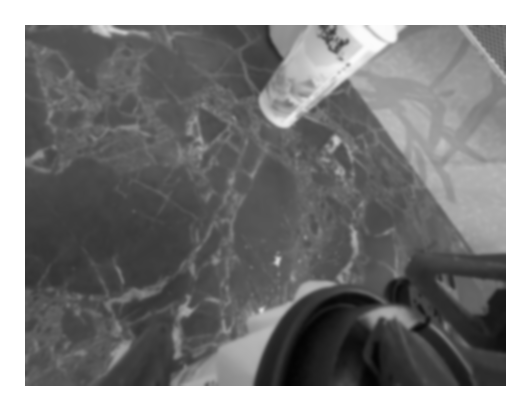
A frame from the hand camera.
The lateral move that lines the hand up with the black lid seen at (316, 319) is 0.6 in right.
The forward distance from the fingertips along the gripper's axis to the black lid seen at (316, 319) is 0.3 in.
